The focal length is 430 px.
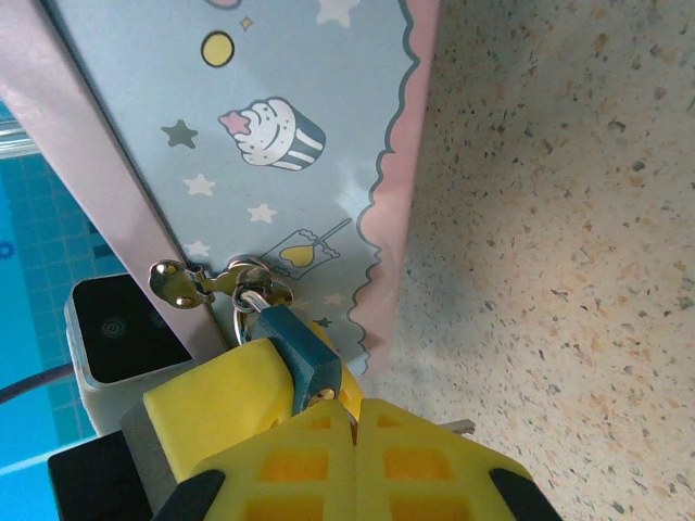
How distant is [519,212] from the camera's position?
136 mm

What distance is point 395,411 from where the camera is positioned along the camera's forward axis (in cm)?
8.3

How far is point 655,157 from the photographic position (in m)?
0.091

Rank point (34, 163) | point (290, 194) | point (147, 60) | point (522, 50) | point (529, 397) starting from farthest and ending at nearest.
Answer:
point (34, 163) > point (529, 397) > point (522, 50) > point (290, 194) > point (147, 60)

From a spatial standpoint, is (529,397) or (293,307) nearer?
(293,307)

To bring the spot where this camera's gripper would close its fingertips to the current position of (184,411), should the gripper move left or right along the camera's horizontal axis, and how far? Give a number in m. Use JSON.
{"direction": "left", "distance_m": 0.040}

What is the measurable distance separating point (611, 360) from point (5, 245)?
2.742 ft

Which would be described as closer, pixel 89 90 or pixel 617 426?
pixel 89 90

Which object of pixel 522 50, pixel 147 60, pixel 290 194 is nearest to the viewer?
pixel 147 60

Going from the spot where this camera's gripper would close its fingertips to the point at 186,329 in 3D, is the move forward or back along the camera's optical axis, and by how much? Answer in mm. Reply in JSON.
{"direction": "forward", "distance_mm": 38}

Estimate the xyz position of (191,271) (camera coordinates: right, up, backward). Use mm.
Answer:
(-40, -2, -109)

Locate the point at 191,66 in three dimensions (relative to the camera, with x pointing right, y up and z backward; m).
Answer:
(-0.027, 0.034, -0.072)

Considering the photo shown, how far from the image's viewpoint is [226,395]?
0.098 m

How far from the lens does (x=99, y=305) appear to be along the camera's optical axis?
0.160m

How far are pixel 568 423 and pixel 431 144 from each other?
0.381ft

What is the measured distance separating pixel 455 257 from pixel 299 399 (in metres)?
0.108

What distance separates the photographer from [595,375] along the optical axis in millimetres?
122

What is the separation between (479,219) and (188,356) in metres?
0.126

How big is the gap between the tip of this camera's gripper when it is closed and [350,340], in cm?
4.8

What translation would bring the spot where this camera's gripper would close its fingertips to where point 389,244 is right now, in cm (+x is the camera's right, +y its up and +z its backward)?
(0.9, 4.0, -1.8)

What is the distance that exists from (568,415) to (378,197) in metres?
0.099

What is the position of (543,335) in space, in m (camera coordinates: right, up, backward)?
(0.064, -0.023, -0.139)

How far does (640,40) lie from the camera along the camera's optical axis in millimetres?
88

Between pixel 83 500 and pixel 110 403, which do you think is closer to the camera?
pixel 83 500

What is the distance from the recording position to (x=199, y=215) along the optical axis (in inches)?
3.82

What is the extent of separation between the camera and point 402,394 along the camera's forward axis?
0.976ft
